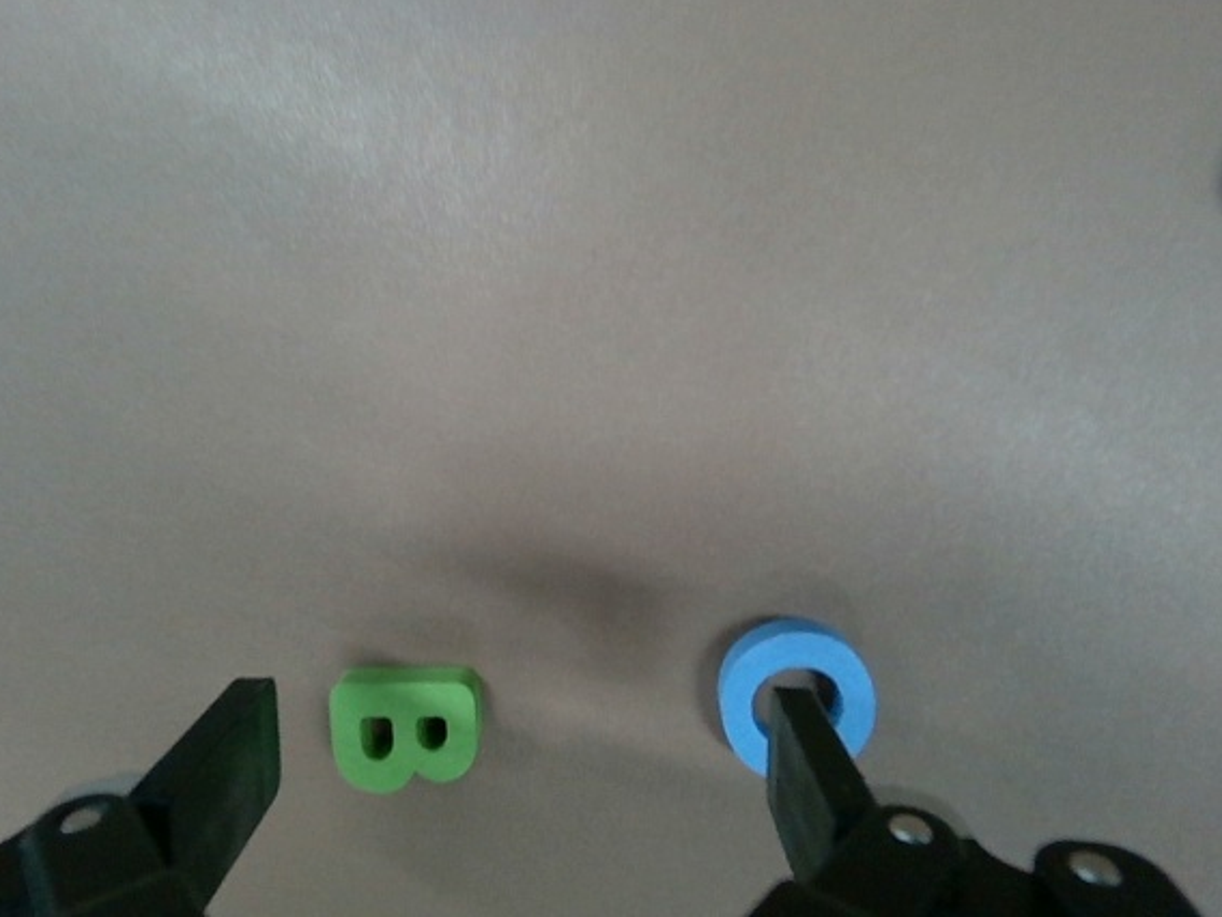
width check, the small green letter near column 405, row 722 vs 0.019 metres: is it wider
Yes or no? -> yes
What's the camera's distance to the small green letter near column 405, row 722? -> 17.6 centimetres
